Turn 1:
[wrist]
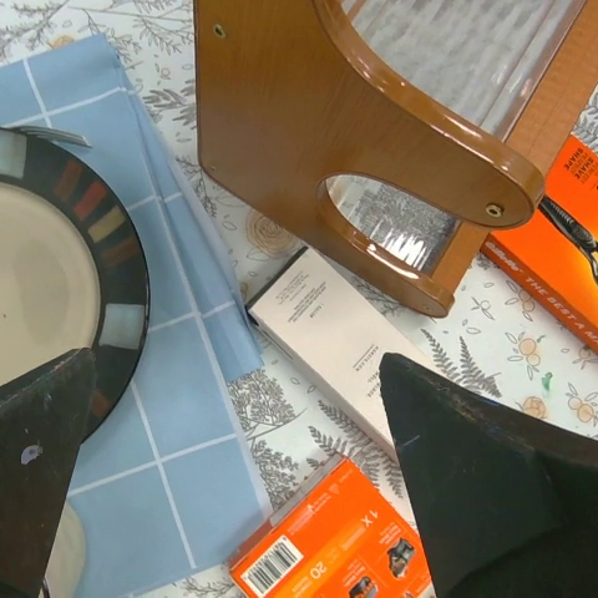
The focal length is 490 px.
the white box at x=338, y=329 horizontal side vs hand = right
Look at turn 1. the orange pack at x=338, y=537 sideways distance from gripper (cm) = 6.0 to the right
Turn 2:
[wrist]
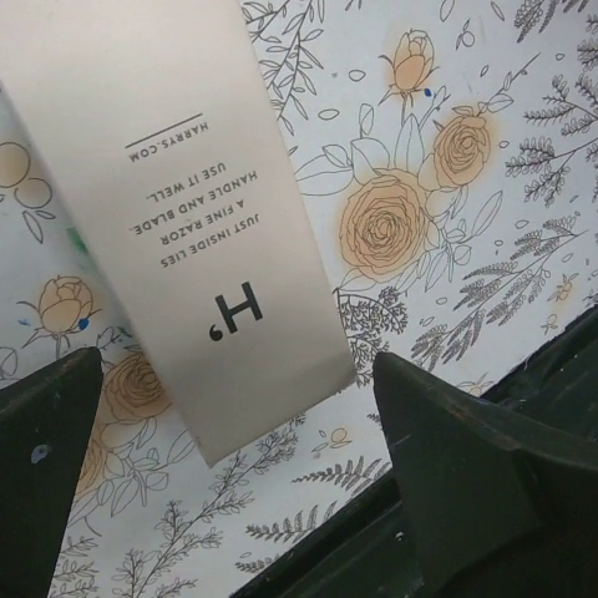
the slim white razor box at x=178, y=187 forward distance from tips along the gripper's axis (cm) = 1.5
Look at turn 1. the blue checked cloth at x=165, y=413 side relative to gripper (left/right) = left
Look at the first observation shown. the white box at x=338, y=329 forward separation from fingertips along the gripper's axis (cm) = 9.8
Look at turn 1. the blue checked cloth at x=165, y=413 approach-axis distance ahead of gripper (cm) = 6.5
